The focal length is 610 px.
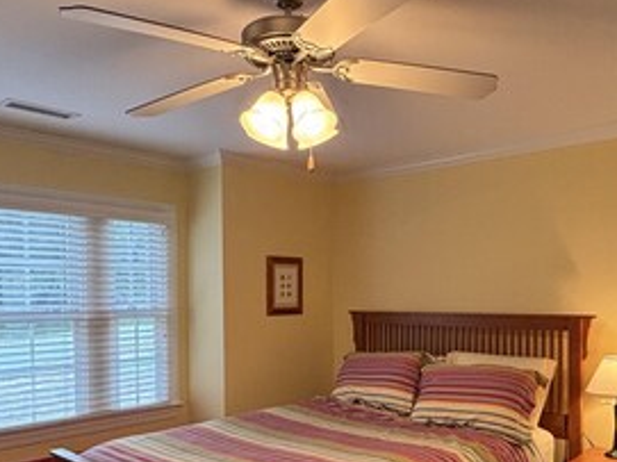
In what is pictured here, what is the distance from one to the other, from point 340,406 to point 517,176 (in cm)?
179

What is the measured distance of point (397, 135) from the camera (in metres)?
3.62

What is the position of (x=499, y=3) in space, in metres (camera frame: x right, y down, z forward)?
(0.62, -0.71, 2.02)

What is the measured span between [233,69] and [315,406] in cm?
204

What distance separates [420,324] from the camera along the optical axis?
160 inches

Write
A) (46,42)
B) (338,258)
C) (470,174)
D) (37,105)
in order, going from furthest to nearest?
(338,258), (470,174), (37,105), (46,42)

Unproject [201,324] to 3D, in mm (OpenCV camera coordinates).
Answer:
(-729, 677, 4237)

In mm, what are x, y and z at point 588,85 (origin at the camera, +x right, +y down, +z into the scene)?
(1253, -626, 2735)

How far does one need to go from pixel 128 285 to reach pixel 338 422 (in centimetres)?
174

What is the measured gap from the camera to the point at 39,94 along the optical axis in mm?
3064

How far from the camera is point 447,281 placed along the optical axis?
4039 millimetres

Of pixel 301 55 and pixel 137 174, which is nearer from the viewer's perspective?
pixel 301 55

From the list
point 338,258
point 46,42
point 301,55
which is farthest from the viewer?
point 338,258

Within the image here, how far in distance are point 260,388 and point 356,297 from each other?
99 cm

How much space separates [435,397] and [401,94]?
5.22 ft

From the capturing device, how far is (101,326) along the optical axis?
3.94 m

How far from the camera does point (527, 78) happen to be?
268 centimetres

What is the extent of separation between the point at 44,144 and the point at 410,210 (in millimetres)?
2346

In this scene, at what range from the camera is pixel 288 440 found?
2.84 meters

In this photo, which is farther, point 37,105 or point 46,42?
point 37,105

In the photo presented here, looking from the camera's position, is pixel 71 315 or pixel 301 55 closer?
pixel 301 55

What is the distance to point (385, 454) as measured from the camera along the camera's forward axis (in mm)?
2544

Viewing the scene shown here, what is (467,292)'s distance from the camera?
392cm
